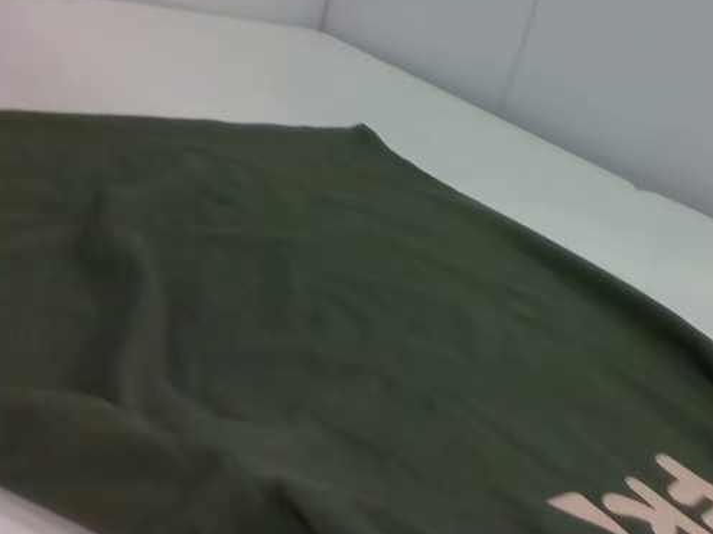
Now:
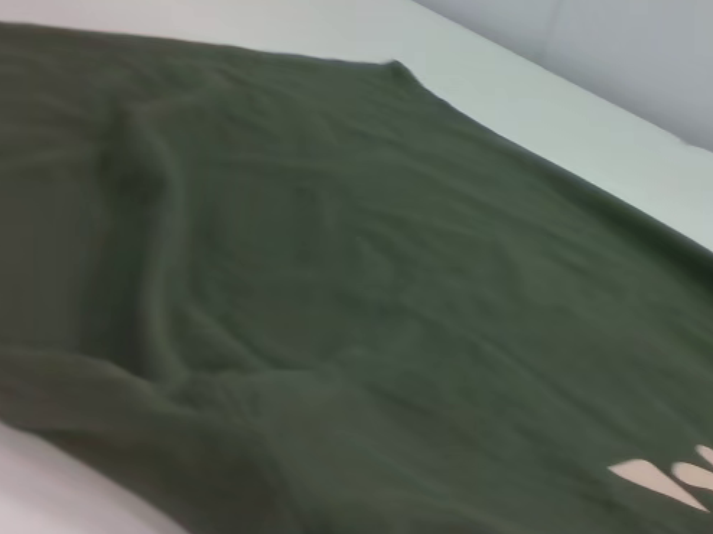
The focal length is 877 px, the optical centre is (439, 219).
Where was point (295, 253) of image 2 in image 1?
[265, 319]
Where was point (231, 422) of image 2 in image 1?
[208, 477]
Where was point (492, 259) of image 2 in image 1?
[447, 314]
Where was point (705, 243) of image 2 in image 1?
[649, 287]
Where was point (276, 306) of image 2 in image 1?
[248, 369]
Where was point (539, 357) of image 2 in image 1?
[486, 404]
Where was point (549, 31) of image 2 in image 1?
[508, 85]
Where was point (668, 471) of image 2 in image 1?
[598, 501]
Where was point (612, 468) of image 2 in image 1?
[549, 500]
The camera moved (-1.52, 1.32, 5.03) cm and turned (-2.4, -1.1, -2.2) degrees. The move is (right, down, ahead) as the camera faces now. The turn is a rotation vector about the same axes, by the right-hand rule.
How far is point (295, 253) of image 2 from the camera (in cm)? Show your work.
In image 1: (265, 319)
Lens distortion: small
With the camera's turn undone = (265, 319) rotated by (2.4, 1.1, 2.2) degrees = (280, 275)
Shift in y = 275 - 253 = 22 px
Pixels from centre = 275 - 219 = 56 px
Depth = (focal length * move down - pixels from centre * move ahead) / shift = (877 * 1.32 - 56 * 5.03) / 22 = (1157.64 - 281.68) / 22 = 875.96 / 22 = 39.8 cm
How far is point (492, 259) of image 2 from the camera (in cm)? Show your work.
In image 1: (447, 314)
Lens distortion: small
With the camera's turn undone = (447, 314) rotated by (2.4, 1.1, 2.2) degrees = (461, 278)
Shift in x = 461 - 492 = -31 px
Pixels from centre = 461 - 439 = 22 px
Depth = (focal length * move right - pixels from centre * move ahead) / shift = (877 * (-1.52) - 22 * 5.03) / (-31) = (-1333.04 - 110.66) / (-31) = -1443.7 / (-31) = 46.6 cm
